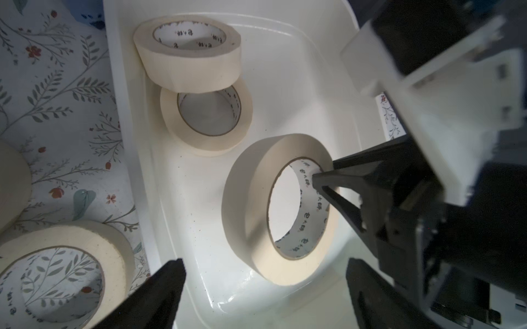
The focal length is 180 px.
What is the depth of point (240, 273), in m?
0.261
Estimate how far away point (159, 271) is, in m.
0.083
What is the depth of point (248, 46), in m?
0.306
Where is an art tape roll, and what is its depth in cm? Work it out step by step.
Location: (174, 53)
Edges: (139, 53), (240, 53)
Size in the image = 240 - 139 = 101 px
True size: about 10.4 cm
Distance from the camera = focal length * true size / size in the image = 180 * 10.4 / 101 = 18.5 cm
